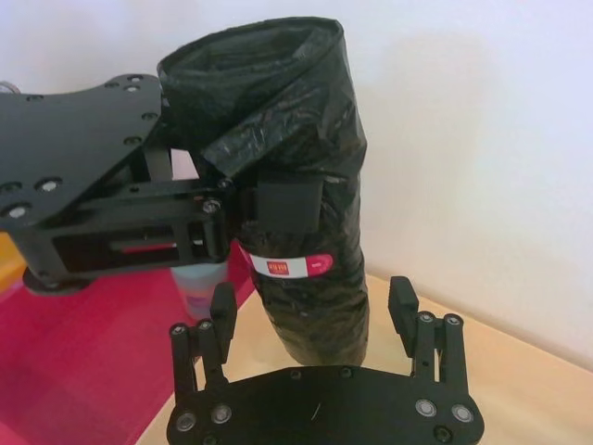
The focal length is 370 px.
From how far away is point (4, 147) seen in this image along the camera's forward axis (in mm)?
110

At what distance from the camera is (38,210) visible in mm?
93

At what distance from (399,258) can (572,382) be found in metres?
0.155

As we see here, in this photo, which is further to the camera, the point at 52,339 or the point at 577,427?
the point at 52,339

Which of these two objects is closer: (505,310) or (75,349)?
(505,310)

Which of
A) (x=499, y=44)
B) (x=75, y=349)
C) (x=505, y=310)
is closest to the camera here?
(x=499, y=44)

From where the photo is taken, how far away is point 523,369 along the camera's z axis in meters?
0.288

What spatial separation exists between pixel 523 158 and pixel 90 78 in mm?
395

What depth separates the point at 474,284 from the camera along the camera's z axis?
28.9 cm

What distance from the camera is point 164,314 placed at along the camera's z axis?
1.184ft

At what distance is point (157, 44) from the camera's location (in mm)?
299

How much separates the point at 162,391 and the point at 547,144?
33.8 cm

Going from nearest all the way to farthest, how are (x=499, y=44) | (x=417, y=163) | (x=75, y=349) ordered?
(x=499, y=44) → (x=417, y=163) → (x=75, y=349)

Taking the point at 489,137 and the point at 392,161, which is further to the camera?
the point at 392,161

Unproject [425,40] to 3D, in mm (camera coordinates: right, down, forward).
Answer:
(70, -99, 197)

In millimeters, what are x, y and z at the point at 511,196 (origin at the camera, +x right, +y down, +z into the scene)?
(134, -17, 226)

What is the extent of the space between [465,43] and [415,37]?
0.027 meters

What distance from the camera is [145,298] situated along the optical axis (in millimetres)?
372

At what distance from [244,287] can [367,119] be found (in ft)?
0.550

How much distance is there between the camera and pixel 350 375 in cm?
10.9

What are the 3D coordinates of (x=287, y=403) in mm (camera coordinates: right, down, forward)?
(-3, 52, 103)

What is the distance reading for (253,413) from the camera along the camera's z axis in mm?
101

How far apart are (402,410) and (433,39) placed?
0.603 feet
